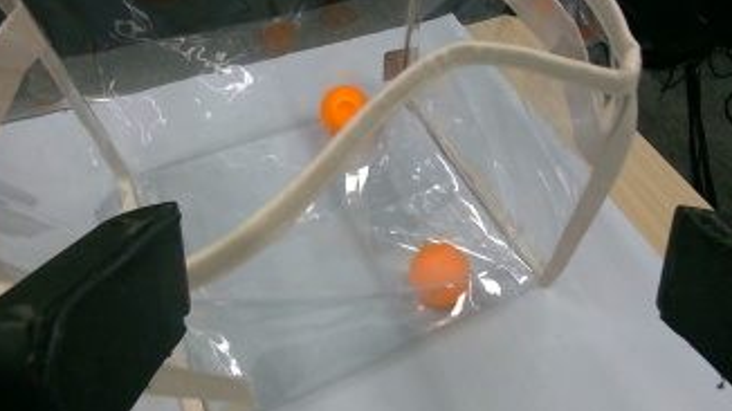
**Question:** Quick check: width of the orange ball at (438, 270)?
**Answer:** 4 centimetres

**Question:** What's the 3D distance the bag at (149, 77) to the orange ball at (438, 270)?
**Answer:** 27 centimetres

**Question:** Say which is nearer to the lens: the orange ball at (438, 270) or the bag at (149, 77).
**Answer:** the orange ball

